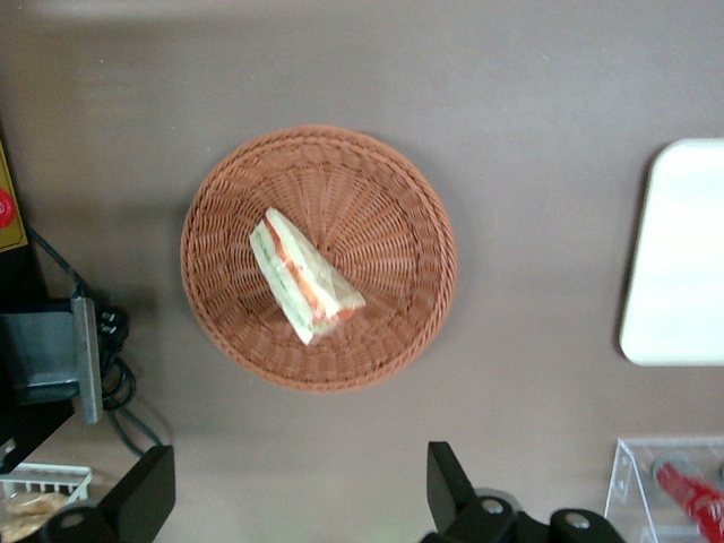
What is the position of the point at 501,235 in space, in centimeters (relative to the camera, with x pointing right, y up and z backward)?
(15.8, 4.8, -50.7)

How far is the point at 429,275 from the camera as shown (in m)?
0.490

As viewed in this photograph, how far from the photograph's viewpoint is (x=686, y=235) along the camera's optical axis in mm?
495

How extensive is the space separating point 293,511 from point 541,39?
67.0 centimetres

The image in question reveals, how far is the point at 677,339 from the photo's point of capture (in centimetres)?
53.9

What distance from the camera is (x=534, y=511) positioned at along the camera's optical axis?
0.621 m

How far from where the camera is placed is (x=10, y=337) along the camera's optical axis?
1.558 ft

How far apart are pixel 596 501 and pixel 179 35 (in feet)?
2.576

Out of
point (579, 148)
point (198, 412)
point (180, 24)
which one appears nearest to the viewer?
point (180, 24)

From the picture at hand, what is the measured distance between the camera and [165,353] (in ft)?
1.811

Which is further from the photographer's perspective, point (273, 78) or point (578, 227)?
point (578, 227)

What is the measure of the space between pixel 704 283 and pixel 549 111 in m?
0.280

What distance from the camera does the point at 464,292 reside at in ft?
1.729

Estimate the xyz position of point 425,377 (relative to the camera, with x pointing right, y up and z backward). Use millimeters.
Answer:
(78, -127, -560)

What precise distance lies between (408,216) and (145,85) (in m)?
0.314

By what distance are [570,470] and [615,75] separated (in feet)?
1.637

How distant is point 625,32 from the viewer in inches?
17.58

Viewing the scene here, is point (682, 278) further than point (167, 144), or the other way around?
point (682, 278)

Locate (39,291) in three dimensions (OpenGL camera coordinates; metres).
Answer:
(-0.391, -0.017, -0.523)

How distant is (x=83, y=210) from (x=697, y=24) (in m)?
0.687

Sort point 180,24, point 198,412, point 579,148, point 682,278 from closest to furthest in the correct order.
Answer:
1. point 180,24
2. point 579,148
3. point 682,278
4. point 198,412

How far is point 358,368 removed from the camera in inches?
20.16
